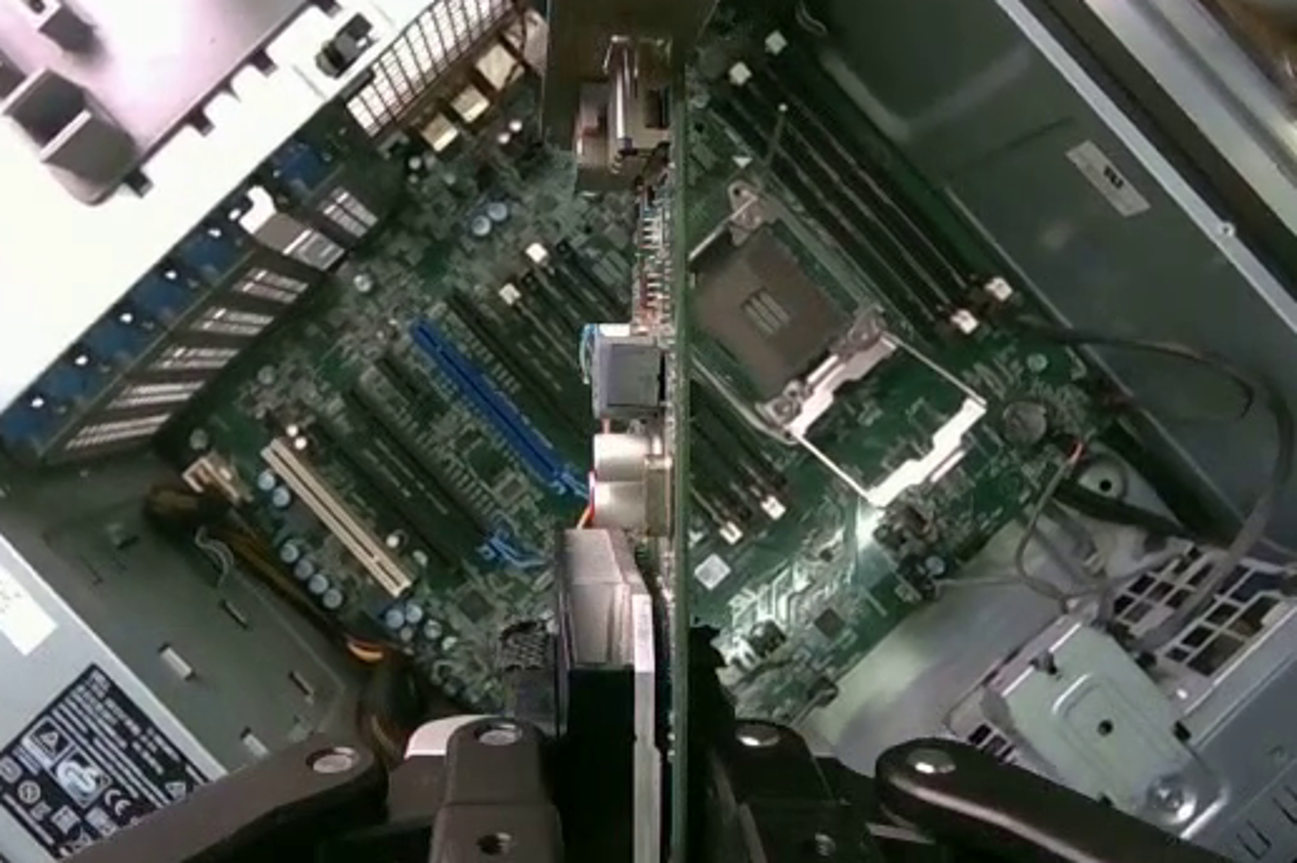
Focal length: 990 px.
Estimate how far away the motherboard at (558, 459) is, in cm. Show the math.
True span ≈ 31.6 cm
Edges: (356, 636), (899, 163)
Apparent span = sqrt((899 - 356)^2 + (636 - 163)^2) = 720 px
Distance from the camera = focal length * true span / apparent span = 990 * 31.6 / 720 = 43.5 cm
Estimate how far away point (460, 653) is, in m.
0.437
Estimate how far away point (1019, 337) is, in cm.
43.7
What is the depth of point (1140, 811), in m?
0.360
